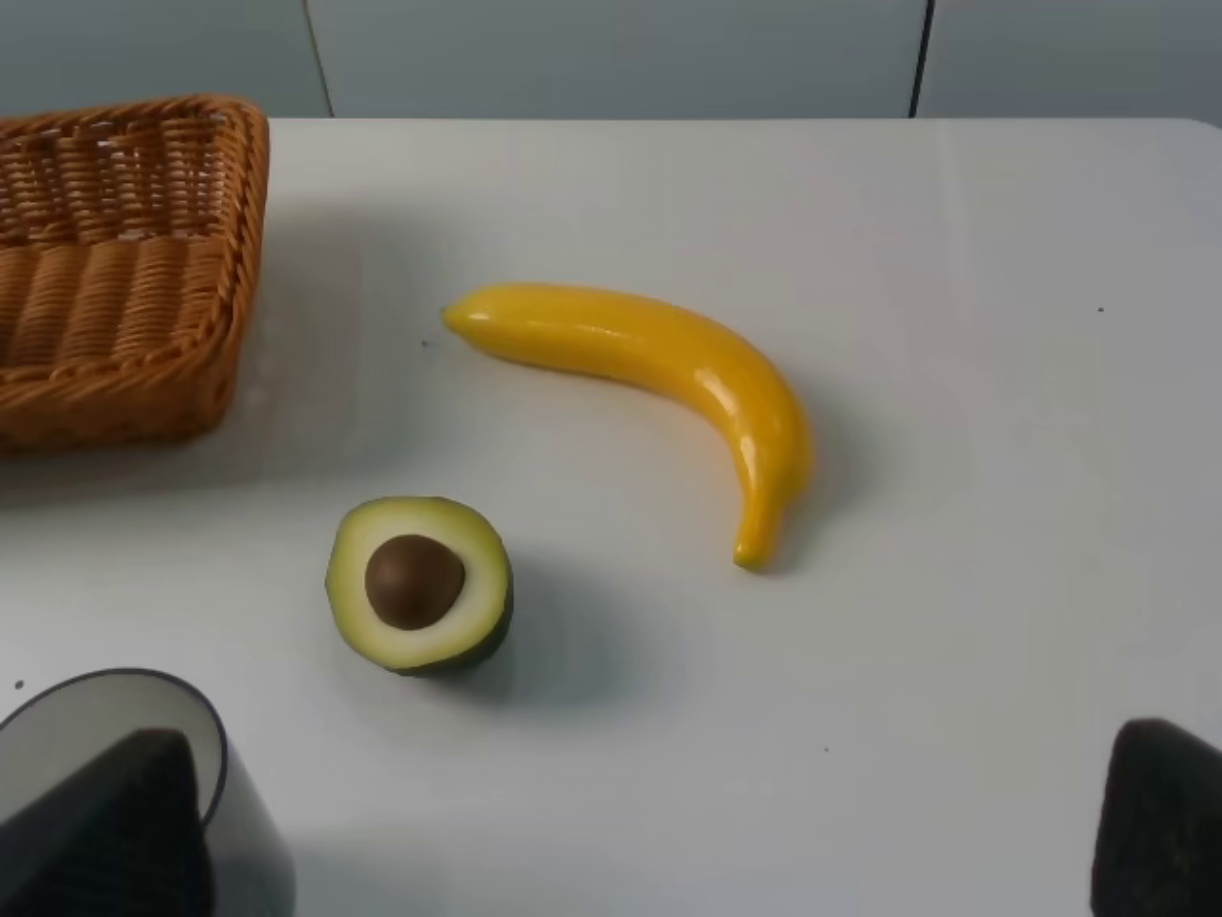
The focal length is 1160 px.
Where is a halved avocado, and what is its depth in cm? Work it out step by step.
Location: (419, 581)
Edges: (327, 585), (512, 585)
Size in the image = 512 − 327 = 185 px
True size ≈ 6.5 cm
Distance from the camera = focal length × true size / size in the image = 1160 × 6.5 / 185 = 40.8 cm
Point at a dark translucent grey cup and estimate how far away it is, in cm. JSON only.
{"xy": [115, 703], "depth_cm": 31.5}
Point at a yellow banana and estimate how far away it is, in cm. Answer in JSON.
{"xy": [659, 373], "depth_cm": 50.3}
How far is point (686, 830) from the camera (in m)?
0.387
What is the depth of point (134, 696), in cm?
31.5
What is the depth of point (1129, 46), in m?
0.742
